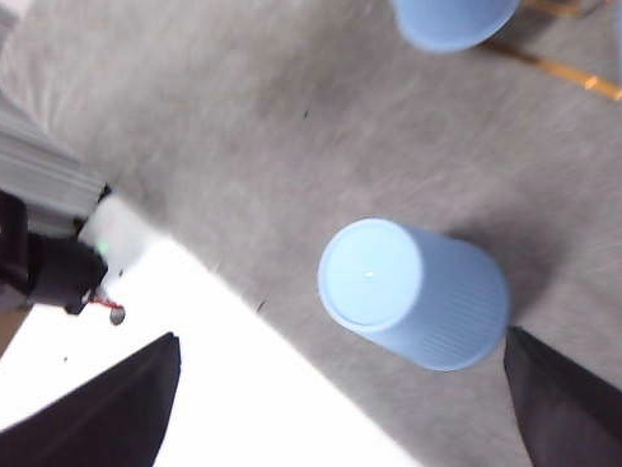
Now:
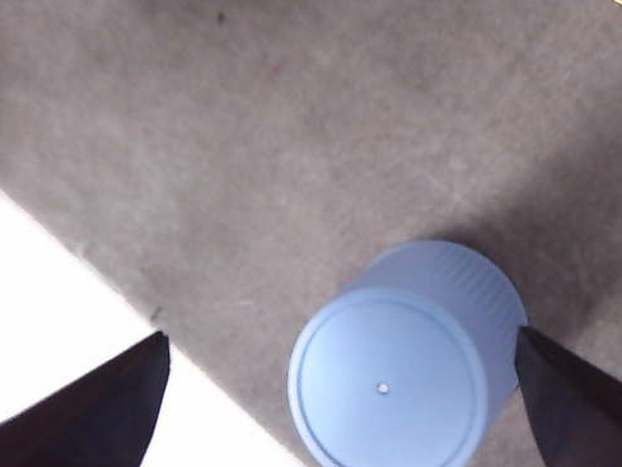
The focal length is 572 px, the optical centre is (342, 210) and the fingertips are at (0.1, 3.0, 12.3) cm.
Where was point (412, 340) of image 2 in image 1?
[383, 244]
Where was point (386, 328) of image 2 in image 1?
[370, 240]
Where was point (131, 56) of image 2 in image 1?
[251, 143]
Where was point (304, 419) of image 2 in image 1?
[327, 297]
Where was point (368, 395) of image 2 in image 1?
[360, 279]
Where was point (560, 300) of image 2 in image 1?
[528, 271]
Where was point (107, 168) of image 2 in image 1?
[234, 215]
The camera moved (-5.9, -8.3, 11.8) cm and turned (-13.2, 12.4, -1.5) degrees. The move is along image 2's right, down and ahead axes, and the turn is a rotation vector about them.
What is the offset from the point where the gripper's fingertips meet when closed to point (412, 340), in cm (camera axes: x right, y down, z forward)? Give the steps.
Same point in image 1: (383, 244)
Lens distortion: small
Corrected for the turn = (383, 244) rotated by (13.2, -12.4, 1.5) degrees = (259, 110)
Shift in y = 110 - 340 = -230 px
Pixels from centre = 110 - 210 = -100 px
Depth = (focal length · move down - pixels from centre · move ahead) / shift = (572 · (-8.3) - (-100) · 11.8) / (-230) = (-4747.6 - (-1180)) / (-230) = -3567.6 / (-230) = 15.5 cm
Right of the camera = (x - centre x) · depth / focal length = (412 - 342) · 15.5 / 572 = 1.9 cm
Down from the camera = (y - centre y) · depth / focal length = (340 - 210) · 15.5 / 572 = 3.5 cm
Offset = (right, down, depth) - fingertips = (1.9, 3.5, 15.5) - (0.1, 3.0, 12.3) = (1.8, 0.5, 3.2) cm
Between the fingers? no
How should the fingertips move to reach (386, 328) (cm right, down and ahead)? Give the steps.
Same point in image 1: (370, 240)
Lens distortion: small
Corrected for the turn = (370, 240) rotated by (13.2, -12.4, 1.5) degrees = (245, 105)
Shift in y = 105 - 328 = -223 px
Pixels from centre = 105 - 210 = -105 px
Depth = (focal length · move down - pixels from centre · move ahead) / shift = (572 · (-8.3) - (-105) · 11.8) / (-223) = (-4747.6 - (-1239)) / (-223) = -3508.6 / (-223) = 15.7 cm
Right of the camera = (x - centre x) · depth / focal length = (386 - 342) · 15.7 / 572 = 1.2 cm
Down from the camera = (y - centre y) · depth / focal length = (328 - 210) · 15.7 / 572 = 3.2 cm
Offset = (right, down, depth) - fingertips = (1.2, 3.2, 15.7) - (0.1, 3.0, 12.3) = (1.1, 0.2, 3.4) cm
Between the fingers? no
